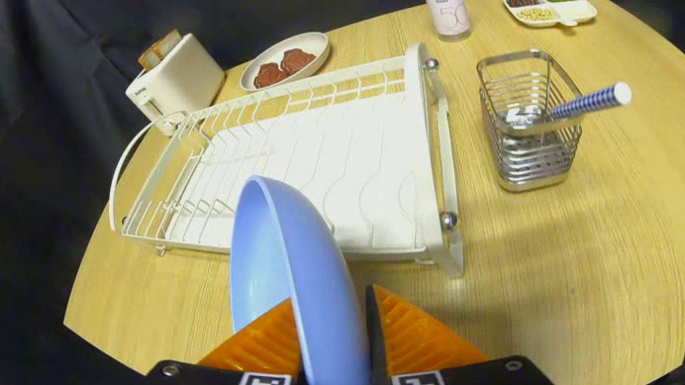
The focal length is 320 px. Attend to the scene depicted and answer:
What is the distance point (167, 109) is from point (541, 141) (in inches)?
23.42

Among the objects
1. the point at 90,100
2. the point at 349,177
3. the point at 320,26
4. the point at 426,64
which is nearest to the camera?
the point at 426,64

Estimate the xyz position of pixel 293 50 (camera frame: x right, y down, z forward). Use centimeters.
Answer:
(-9.7, -31.5, 57.2)

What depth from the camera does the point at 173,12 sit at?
2.110 feet

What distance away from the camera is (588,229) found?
204mm

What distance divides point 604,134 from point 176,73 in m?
0.661

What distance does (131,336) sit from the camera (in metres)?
0.332

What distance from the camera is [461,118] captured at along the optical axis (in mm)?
332

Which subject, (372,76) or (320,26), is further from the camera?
(320,26)

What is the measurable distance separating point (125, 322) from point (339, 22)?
0.803m

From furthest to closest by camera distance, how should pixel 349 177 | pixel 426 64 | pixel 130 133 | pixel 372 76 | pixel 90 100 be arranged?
pixel 130 133
pixel 90 100
pixel 372 76
pixel 349 177
pixel 426 64

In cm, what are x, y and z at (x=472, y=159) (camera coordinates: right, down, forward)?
(12.6, -3.4, 29.5)

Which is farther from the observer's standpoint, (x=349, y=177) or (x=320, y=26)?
(x=320, y=26)

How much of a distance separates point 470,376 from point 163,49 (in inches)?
27.22

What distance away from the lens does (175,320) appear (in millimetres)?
323

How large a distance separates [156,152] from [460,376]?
69.2cm

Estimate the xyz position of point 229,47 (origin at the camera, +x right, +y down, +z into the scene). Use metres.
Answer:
(-0.307, -0.440, 0.748)

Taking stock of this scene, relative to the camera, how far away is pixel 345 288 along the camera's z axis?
4.40 inches

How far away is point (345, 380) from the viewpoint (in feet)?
0.280

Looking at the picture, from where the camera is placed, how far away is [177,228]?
40.4 cm

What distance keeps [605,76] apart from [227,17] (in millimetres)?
806

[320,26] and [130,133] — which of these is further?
[130,133]

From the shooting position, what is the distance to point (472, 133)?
0.315 meters
